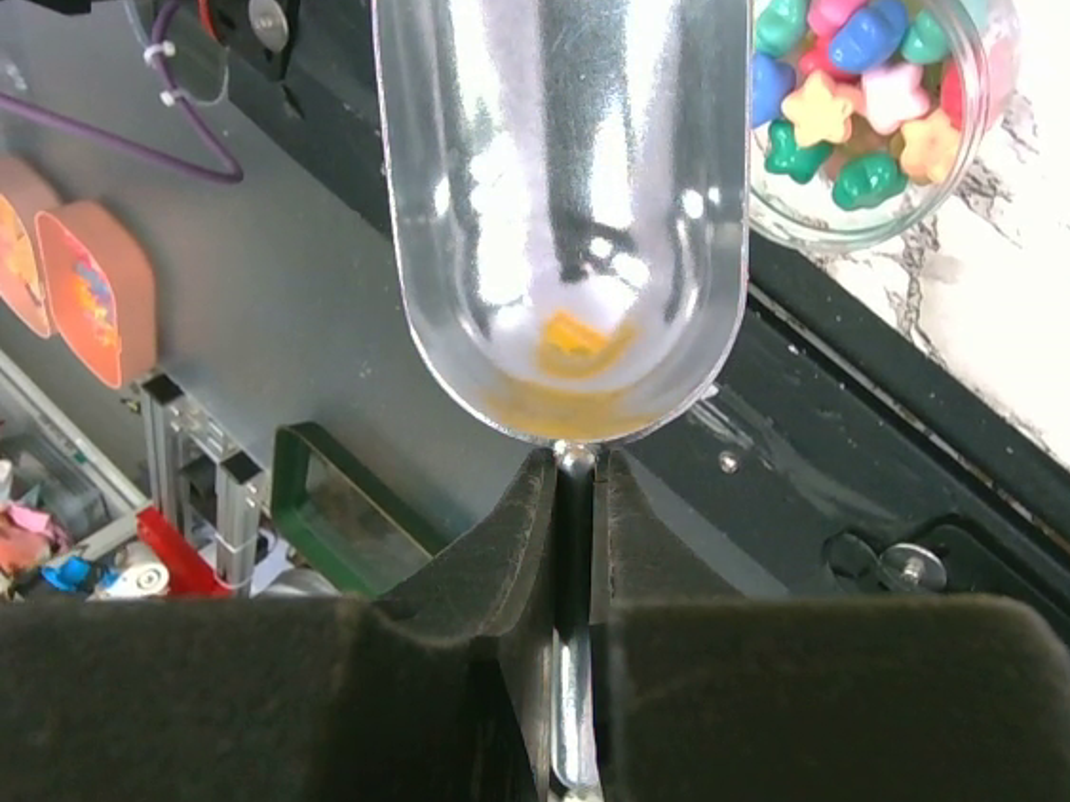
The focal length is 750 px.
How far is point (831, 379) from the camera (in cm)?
32.4
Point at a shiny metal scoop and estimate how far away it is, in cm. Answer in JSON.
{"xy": [563, 48], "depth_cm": 11.2}
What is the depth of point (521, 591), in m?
0.078
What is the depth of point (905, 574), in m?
0.344
